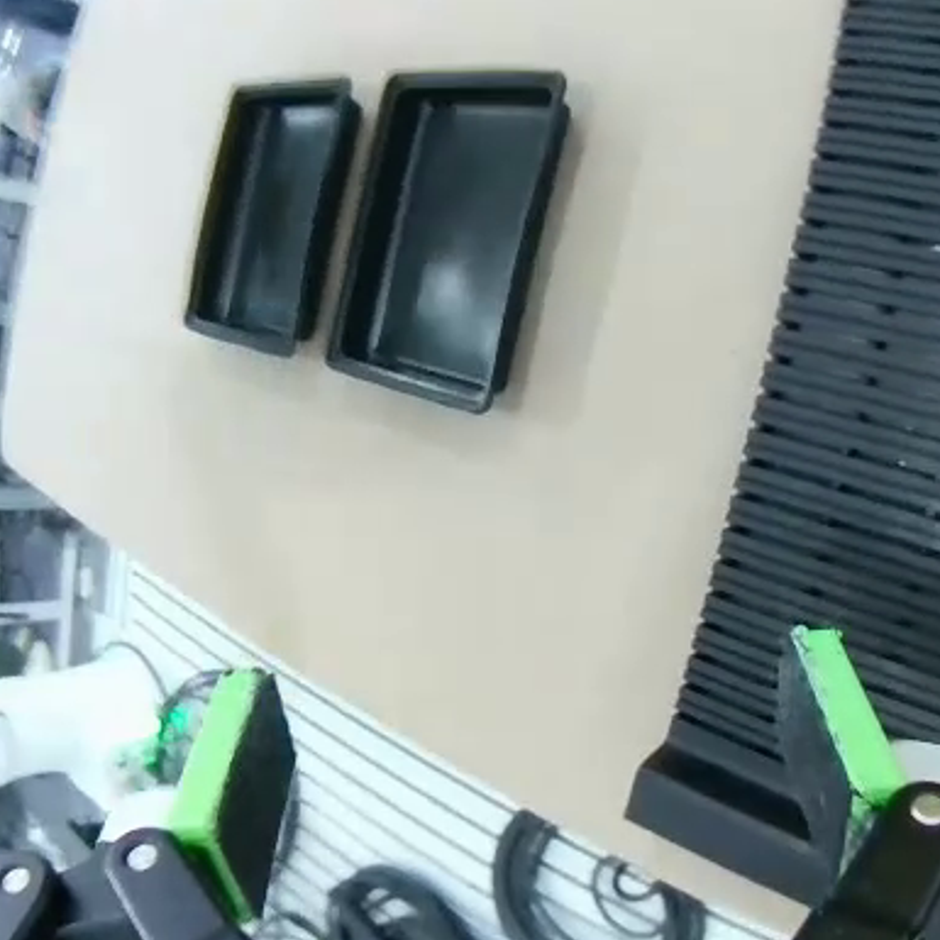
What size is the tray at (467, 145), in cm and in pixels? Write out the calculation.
Actual size ~ 18.9 cm
Edge pixels: (408, 391), (484, 73)
Size in the image = sqrt((484 - 408)**2 + (391 - 73)**2) = 327 px
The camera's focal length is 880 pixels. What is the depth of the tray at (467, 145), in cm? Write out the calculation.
Distance from the camera = focal length * actual size / size in the image = 880 * 18.9 / 327 = 50.9 cm
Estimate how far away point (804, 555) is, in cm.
38.2
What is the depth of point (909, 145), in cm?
35.6
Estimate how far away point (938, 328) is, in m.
0.350
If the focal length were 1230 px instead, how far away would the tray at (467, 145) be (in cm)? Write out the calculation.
Distance from the camera = focal length * actual size / size in the image = 1230 * 18.9 / 327 = 71.1 cm
